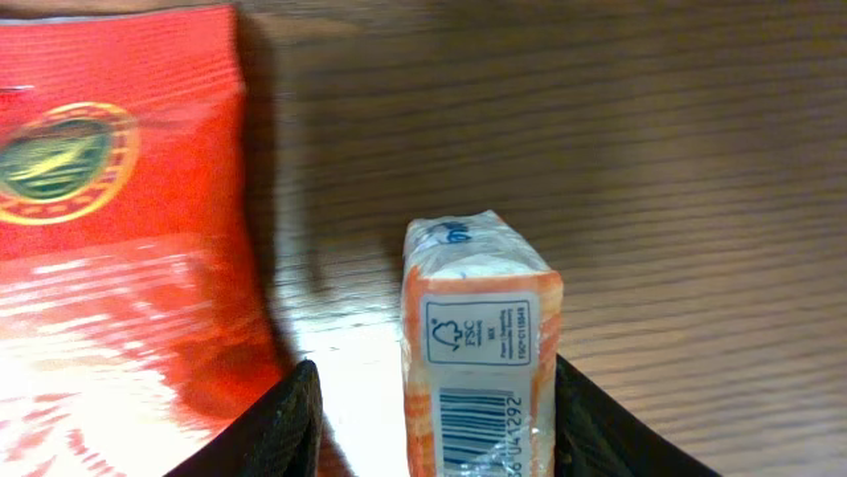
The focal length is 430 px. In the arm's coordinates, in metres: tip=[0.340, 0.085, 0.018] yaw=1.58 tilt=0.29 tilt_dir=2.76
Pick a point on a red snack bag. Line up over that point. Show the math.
Red snack bag: at (139, 362)
Spot straight below the gripper: (418, 394)
Error right in the image ≈ -0.055 m
Error up in the image ≈ 0.012 m
Image right, in the arm's axes = (cos(yaw), sin(yaw)) = (cos(1.58), sin(1.58)) = (-0.009, 1.000)
Image up, in the arm's axes = (-sin(yaw), cos(yaw)) = (-1.000, -0.009)
Move = error right × image right + error up × image up = -0.055 × (-0.009, 1.000) + 0.012 × (-1.000, -0.009) = (-0.012, -0.055) m
New position = tip + move = (0.340, 0.085) + (-0.012, -0.055) = (0.328, 0.030) m
Length of the move = √((-0.012)² + (-0.055)²) = 0.056 m
Lined up to begin with (within 0.02 m)? 0.056 ≥ 0.02, so no
